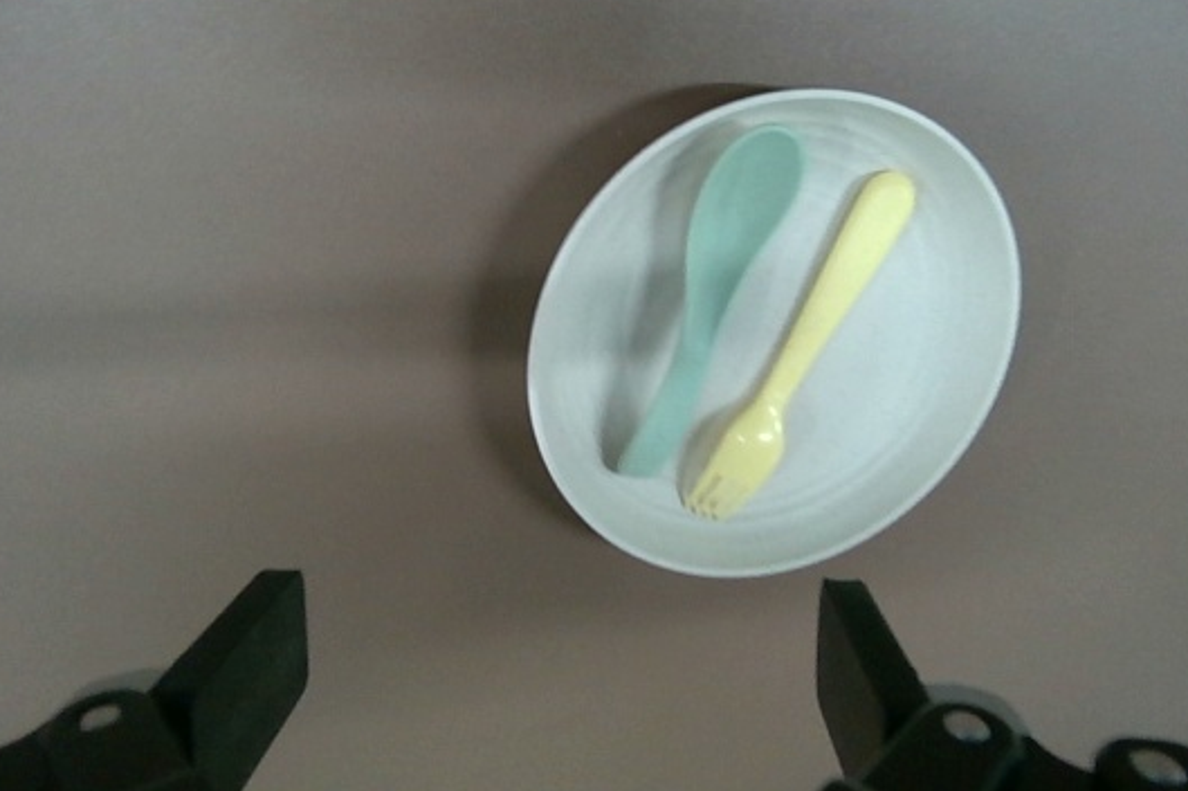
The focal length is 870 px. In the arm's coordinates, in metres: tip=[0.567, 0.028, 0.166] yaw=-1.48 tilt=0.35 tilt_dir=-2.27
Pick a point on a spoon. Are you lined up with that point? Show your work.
Spoon: pixel (753, 183)
Where the gripper would land: (471, 319)
Gap right in the picture ≈ 0.103 m
Gap up in the picture ≈ 0.048 m
Picture right, in the arm's axes = (cos(yaw), sin(yaw)) = (cos(-1.48), sin(-1.48)) = (0.091, -0.996)
Picture up, in the arm's axes = (-sin(yaw), cos(yaw)) = (0.996, 0.091)
Move = gap right × picture right + gap up × picture up = 0.103 × (0.091, -0.996) + 0.048 × (0.996, 0.091) = (0.057, -0.098) m
Goal = tip + move = (0.567, 0.028) + (0.057, -0.098) = (0.624, -0.070) m
Length of the move = √(0.057² + (-0.098)²) = 0.113 m
Lined up (within 0.02 m)? 0.113 ≥ 0.02, so no
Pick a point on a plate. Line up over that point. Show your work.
Plate: pixel (892, 403)
Where the gripper would land: (471, 319)
Gap right in the picture ≈ 0.179 m
Gap up in the picture ≈ -0.057 m
Picture right, in the arm's axes = (cos(yaw), sin(yaw)) = (cos(-1.48), sin(-1.48)) = (0.091, -0.996)
Picture up, in the arm's axes = (-sin(yaw), cos(yaw)) = (0.996, 0.091)
Move = gap right × picture right + gap up × picture up = 0.179 × (0.091, -0.996) + (-0.057) × (0.996, 0.091) = (-0.040, -0.183) m
Goal = tip + move = (0.567, 0.028) + (-0.040, -0.183) = (0.527, -0.155) m
Length of the move = √((-0.040)² + (-0.183)²) = 0.187 m
Lined up before moving (within 0.02 m)? 0.187 ≥ 0.02, so no
